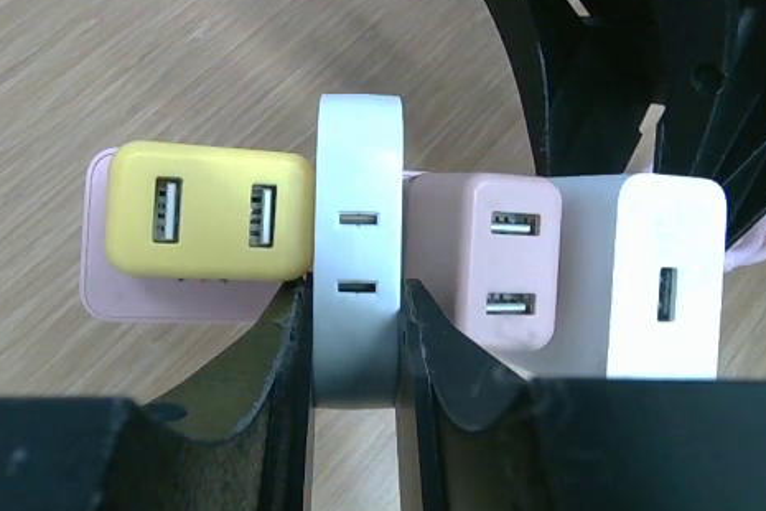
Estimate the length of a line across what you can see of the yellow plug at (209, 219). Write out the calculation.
True span ≈ 2.6 cm
Edges: (207, 277), (213, 147)
Apparent span = √((213 - 207)² + (277 - 147)²) = 130 px
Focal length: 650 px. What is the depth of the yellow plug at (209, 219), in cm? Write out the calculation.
Depth = focal length × true span / apparent span = 650 × 2.6 / 130 = 13.0 cm
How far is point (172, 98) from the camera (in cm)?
35.1
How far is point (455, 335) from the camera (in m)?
0.11
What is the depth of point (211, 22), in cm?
36.9
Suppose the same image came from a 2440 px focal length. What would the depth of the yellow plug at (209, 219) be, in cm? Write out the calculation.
Depth = focal length × true span / apparent span = 2440 × 2.6 / 130 = 48.8 cm
